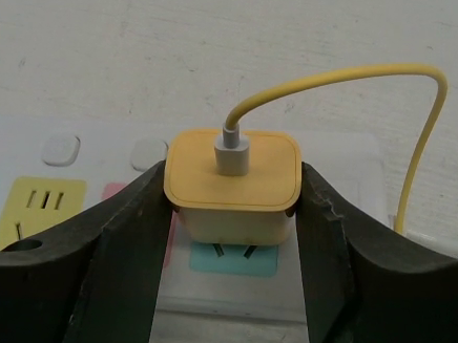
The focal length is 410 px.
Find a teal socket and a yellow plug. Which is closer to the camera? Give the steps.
Teal socket: pixel (230, 257), depth ≈ 16.0 cm
Yellow plug: pixel (231, 186), depth ≈ 12.2 cm
Comparison: 12.2 < 16.0
Closer to the camera: yellow plug
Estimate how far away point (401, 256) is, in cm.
7.2
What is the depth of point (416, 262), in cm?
6.7
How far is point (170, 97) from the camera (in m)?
0.225
